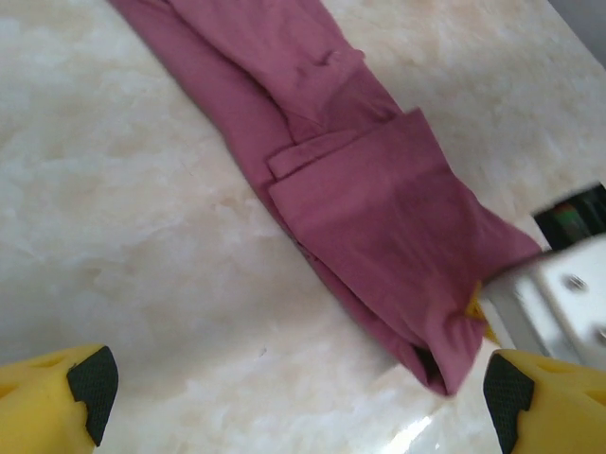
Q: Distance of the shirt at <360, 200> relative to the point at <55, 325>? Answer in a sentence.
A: It comes to 21.0 centimeters.
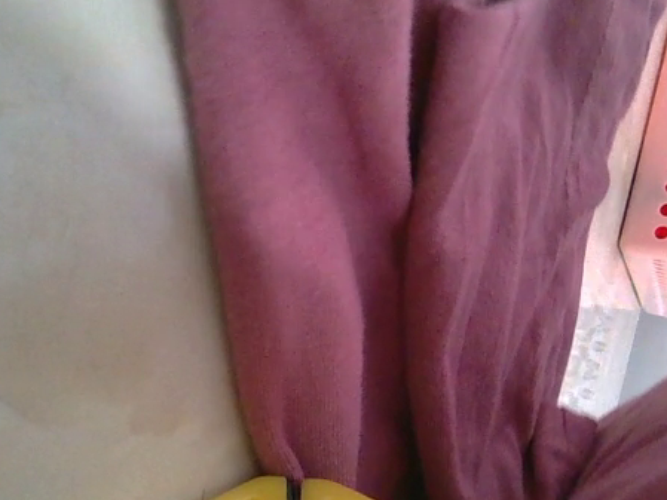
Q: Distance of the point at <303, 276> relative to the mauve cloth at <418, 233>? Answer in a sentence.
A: It comes to 2.9 centimeters.
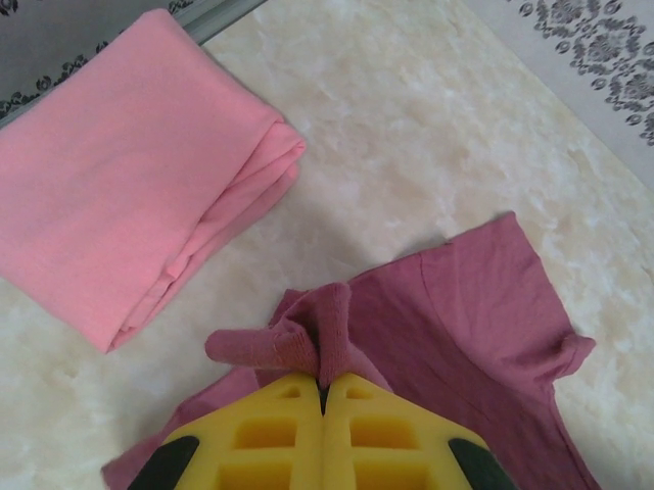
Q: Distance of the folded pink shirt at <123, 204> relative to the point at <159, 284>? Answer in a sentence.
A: It comes to 5.6 centimeters.
